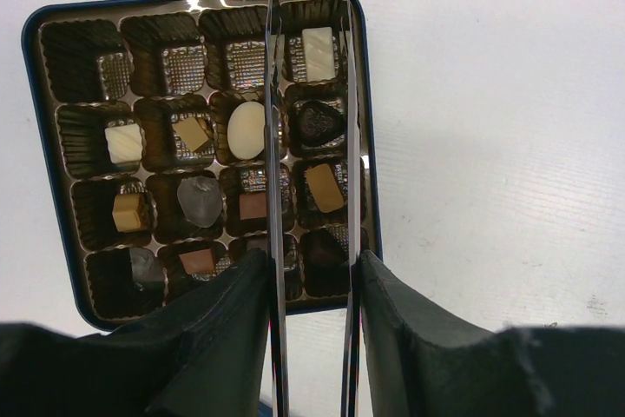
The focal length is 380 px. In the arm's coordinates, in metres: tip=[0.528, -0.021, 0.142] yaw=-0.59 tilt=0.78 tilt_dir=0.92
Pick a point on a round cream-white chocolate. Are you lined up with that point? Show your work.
Round cream-white chocolate: pixel (246, 123)
Going straight down, the gripper lands at: (310, 224)
Offset right in the image ≈ -0.041 m
Offset up in the image ≈ 0.064 m
Image right, in the arm's axes = (cos(yaw), sin(yaw)) = (cos(-0.59), sin(-0.59)) = (0.831, -0.556)
Image up, in the arm's axes = (-sin(yaw), cos(yaw)) = (0.556, 0.831)
Move = offset right × image right + offset up × image up = -0.041 × (0.831, -0.556) + 0.064 × (0.556, 0.831) = (0.002, 0.076) m
Goal = tip + move = (0.528, -0.021) + (0.002, 0.076) = (0.530, 0.055) m
Length of the move = √(0.002² + 0.076²) = 0.076 m
Lined up (within 0.02 m)? 0.076 ≥ 0.02, so no
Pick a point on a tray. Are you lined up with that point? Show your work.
Tray: pixel (149, 64)
Going straight down, the gripper lands at: (310, 224)
Offset right in the image ≈ -0.099 m
Offset up in the image ≈ 0.100 m
Image right, in the arm's axes = (cos(yaw), sin(yaw)) = (cos(-0.59), sin(-0.59)) = (0.831, -0.556)
Image up, in the arm's axes = (-sin(yaw), cos(yaw)) = (0.556, 0.831)
Move = offset right × image right + offset up × image up = -0.099 × (0.831, -0.556) + 0.100 × (0.556, 0.831) = (-0.027, 0.138) m
Goal = tip + move = (0.528, -0.021) + (-0.027, 0.138) = (0.501, 0.117) m
Length of the move = √((-0.027)² + 0.138²) = 0.141 m
Lined up (within 0.02 m)? 0.141 ≥ 0.02, so no
